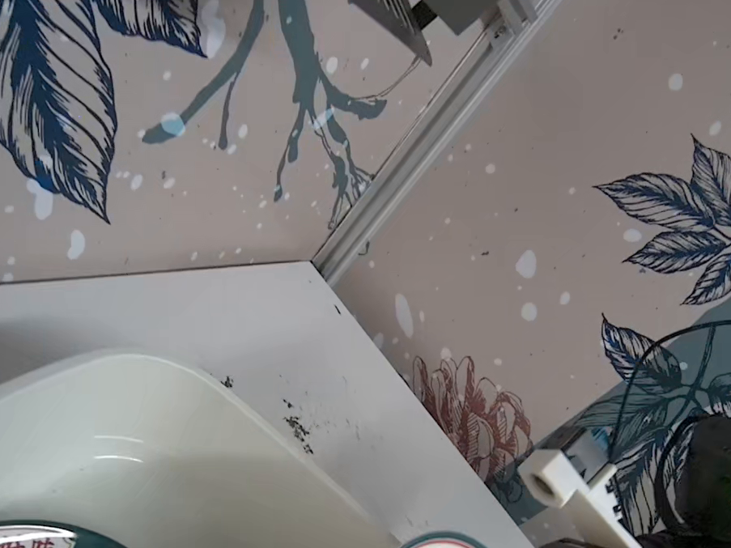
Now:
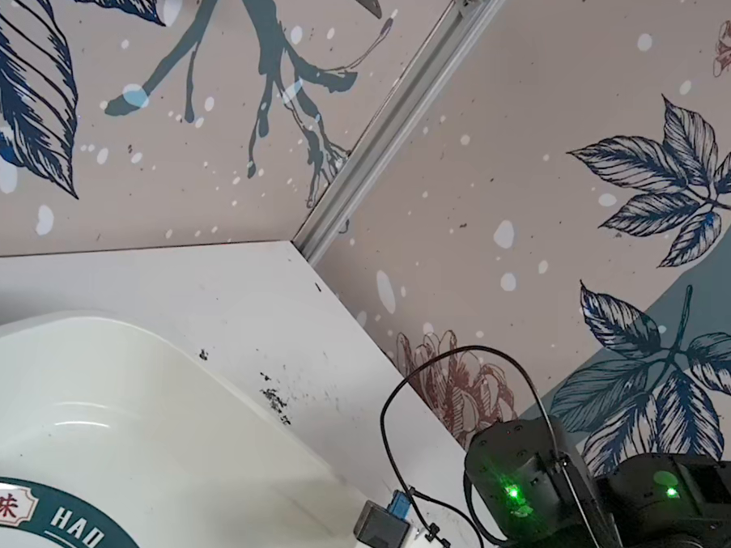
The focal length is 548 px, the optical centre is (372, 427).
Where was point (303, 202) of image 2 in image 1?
[325, 224]
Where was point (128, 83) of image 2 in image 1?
[166, 112]
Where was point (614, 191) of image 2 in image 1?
[639, 227]
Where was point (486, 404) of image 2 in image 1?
[502, 431]
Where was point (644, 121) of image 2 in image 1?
[674, 160]
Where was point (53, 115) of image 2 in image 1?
[92, 143]
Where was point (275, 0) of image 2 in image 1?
[314, 32]
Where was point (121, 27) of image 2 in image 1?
[164, 60]
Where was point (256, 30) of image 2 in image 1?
[293, 61]
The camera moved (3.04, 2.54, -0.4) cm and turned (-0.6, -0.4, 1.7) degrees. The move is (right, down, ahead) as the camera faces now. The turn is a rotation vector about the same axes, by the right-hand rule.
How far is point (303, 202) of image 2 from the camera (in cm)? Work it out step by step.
Same point in image 1: (325, 224)
Lens distortion: small, but non-square pixels can throw off triangulation
Depth by eye ≈ 82.6 cm
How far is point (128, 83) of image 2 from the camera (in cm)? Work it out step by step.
Same point in image 1: (166, 112)
Lens distortion: small, but non-square pixels can throw off triangulation
Depth by eye ≈ 46.5 cm
